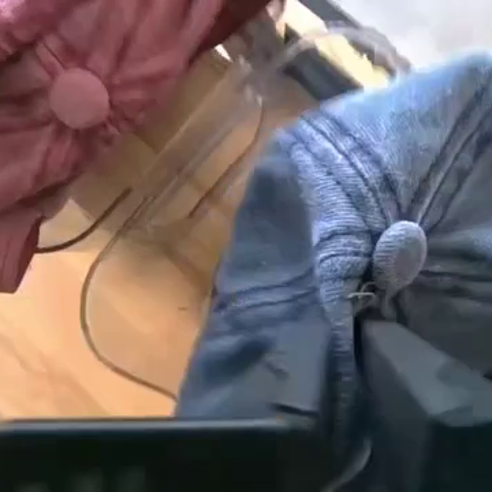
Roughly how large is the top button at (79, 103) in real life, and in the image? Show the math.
True span ≈ 1.8 cm
Opposite edges: (79, 69), (79, 129)
Span in pixels = 129 - 69 = 60 px
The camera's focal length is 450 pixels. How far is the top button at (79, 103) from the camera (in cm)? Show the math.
Depth = focal length × true span / span in pixels = 450 × 1.8 / 60 = 13.5 cm
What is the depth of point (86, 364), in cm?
27.4
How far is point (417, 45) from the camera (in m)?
0.28
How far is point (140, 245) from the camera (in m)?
0.28
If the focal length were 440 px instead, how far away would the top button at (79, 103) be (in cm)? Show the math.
Depth = focal length × true span / span in pixels = 440 × 1.8 / 60 = 13.2 cm
